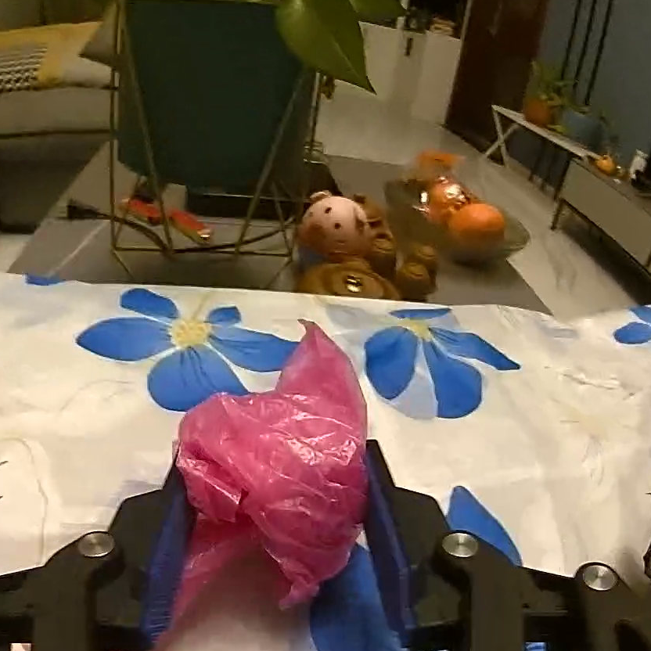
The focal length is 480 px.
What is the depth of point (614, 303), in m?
1.544
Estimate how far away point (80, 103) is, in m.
1.223
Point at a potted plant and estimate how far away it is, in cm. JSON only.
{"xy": [206, 91], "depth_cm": 31.5}
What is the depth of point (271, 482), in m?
0.095
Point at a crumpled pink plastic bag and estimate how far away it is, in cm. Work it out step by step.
Position in the image: (285, 420)
Opposite edges: (175, 470), (366, 479)
Size in pixels = √((366 - 175)² + (479 - 470)²) = 191 px
Actual size ≈ 4.2 cm
Depth = focal length × actual size / size in pixels = 480 × 4.2 / 191 = 10.6 cm
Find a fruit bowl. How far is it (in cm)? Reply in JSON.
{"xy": [464, 224], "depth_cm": 61.0}
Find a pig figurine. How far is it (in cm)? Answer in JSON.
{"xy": [336, 217], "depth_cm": 49.3}
